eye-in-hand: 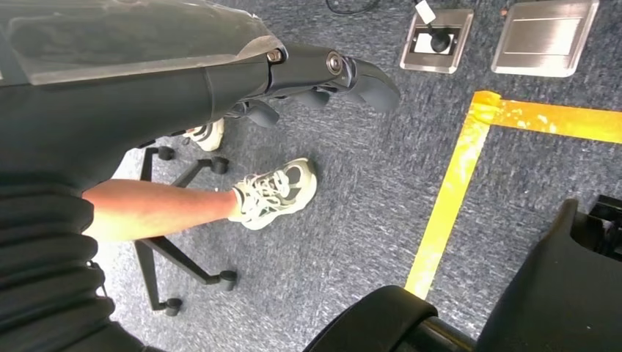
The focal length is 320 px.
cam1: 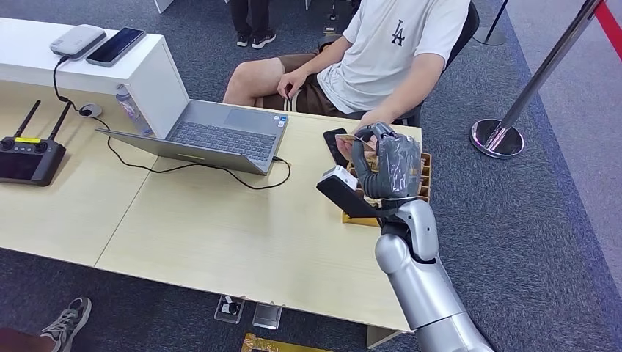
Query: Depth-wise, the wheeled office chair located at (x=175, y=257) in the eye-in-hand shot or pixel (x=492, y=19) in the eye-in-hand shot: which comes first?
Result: pixel (x=492, y=19) in the eye-in-hand shot
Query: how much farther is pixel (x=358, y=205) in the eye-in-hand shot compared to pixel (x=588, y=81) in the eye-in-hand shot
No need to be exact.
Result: approximately 5 inches
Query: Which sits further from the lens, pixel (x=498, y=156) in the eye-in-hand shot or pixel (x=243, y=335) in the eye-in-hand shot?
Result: pixel (x=243, y=335) in the eye-in-hand shot
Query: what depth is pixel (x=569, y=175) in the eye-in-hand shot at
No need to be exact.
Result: approximately 9 inches
